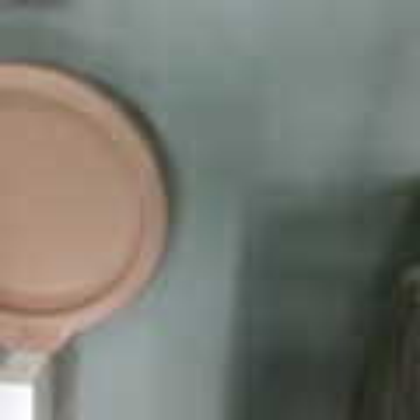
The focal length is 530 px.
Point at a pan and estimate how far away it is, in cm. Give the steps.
Location: (64, 211)
Opposite edges: (83, 327), (84, 85)
Size in the image = sqrt((84 - 83)^2 + (327 - 85)^2) = 242 px
Actual size ≈ 12.0 cm
Depth = focal length * actual size / size in the image = 530 * 12.0 / 242 = 26.3 cm
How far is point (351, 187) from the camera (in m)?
0.266
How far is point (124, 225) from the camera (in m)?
0.262
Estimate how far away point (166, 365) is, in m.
0.302
